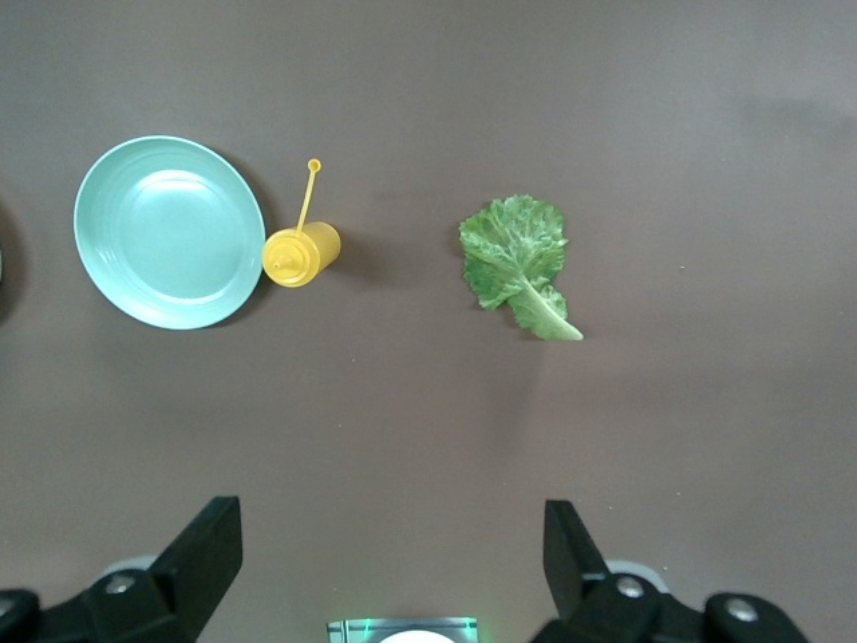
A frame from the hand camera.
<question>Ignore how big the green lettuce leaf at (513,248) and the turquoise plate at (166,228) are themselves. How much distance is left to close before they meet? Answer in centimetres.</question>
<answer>20 cm.</answer>
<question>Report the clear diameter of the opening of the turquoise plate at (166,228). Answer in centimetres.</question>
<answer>19 cm.</answer>
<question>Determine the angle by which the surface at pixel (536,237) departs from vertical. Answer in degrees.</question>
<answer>75 deg.</answer>
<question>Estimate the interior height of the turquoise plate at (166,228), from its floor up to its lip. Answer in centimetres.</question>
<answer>2 cm.</answer>
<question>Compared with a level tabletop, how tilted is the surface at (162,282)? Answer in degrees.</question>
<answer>4 deg.</answer>
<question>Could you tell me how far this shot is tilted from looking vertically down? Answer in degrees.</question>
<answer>14 deg.</answer>
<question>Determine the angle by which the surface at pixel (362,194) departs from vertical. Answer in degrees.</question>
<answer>90 deg.</answer>
